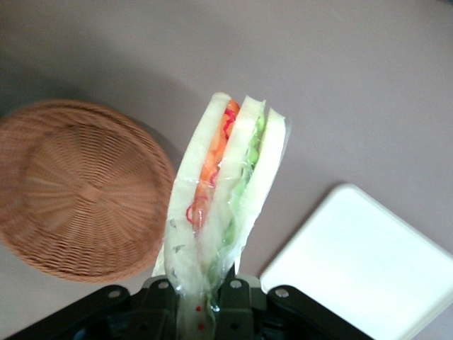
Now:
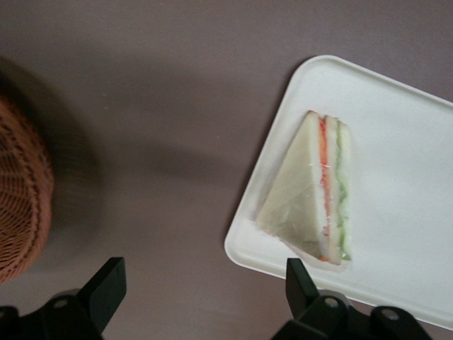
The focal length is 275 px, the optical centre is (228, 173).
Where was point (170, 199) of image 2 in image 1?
hidden
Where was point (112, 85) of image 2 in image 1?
hidden
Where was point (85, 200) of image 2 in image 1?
hidden
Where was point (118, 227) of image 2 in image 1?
hidden
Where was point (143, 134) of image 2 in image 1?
hidden
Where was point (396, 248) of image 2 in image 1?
[360, 297]
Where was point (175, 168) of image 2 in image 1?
hidden
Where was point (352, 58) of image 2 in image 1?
[365, 187]
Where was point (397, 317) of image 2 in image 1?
on the gripper
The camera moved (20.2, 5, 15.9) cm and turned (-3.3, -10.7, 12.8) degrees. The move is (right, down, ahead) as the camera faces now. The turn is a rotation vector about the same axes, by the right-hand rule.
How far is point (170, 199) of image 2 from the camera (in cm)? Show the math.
Same point in image 1: hidden, so can't triangulate
Estimated depth ≈ 34.1 cm
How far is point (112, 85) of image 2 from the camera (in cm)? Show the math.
Same point in image 1: hidden, so can't triangulate
Estimated depth ≈ 29.3 cm
